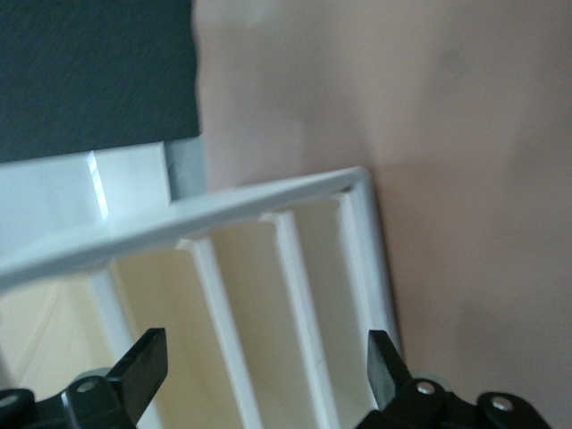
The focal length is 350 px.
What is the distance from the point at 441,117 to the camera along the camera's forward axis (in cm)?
23.7

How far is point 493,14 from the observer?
0.639 ft

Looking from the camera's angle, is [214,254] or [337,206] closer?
[214,254]

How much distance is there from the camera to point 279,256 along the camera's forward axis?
0.280 m

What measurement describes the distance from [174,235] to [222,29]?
1.257 feet

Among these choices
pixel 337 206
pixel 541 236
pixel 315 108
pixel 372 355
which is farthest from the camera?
pixel 315 108

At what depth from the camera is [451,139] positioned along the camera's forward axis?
0.771ft

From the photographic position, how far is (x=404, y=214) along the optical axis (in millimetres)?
286

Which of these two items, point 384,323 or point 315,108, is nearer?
point 384,323

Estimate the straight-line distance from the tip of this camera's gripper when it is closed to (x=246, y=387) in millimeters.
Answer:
110

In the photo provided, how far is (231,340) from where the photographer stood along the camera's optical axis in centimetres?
24.7

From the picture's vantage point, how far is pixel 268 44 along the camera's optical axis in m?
0.398

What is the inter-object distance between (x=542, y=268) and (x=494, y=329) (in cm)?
6.0

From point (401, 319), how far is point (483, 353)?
7.6cm

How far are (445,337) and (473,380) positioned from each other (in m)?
0.035

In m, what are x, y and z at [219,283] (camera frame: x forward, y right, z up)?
(0.244, -0.049, -0.046)

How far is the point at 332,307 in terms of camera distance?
31.5cm

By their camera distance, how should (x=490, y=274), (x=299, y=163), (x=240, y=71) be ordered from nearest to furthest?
(x=490, y=274) → (x=299, y=163) → (x=240, y=71)

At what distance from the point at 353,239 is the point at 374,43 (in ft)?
0.528

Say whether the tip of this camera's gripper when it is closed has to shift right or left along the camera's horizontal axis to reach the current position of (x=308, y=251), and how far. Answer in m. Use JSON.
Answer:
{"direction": "right", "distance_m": 0.027}

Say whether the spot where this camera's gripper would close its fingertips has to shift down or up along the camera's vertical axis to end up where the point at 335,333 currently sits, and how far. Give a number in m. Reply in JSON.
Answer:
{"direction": "down", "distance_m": 0.045}

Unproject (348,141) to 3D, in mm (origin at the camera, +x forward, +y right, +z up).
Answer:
(323, 55, 72)

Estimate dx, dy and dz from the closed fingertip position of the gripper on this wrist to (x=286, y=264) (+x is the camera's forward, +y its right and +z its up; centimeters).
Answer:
(11.4, 0.8, 2.5)

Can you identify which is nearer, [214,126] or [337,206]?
[337,206]

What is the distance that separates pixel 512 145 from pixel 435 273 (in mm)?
113

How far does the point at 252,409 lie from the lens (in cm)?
25.6

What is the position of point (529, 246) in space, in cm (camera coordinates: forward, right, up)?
(20.8, 14.6, -1.7)
